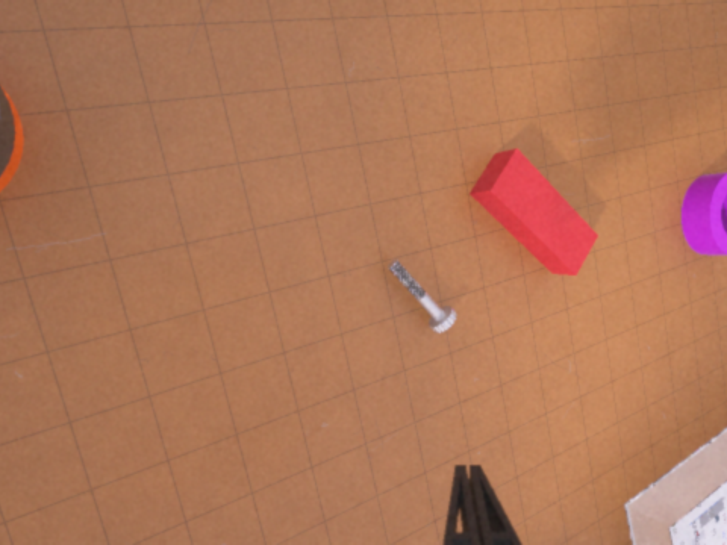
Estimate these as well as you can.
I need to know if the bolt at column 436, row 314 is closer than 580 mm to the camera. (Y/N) Y
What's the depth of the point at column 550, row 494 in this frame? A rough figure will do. 300 mm
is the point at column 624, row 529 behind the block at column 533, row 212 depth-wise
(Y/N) Y
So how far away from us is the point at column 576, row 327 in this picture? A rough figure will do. 302 mm
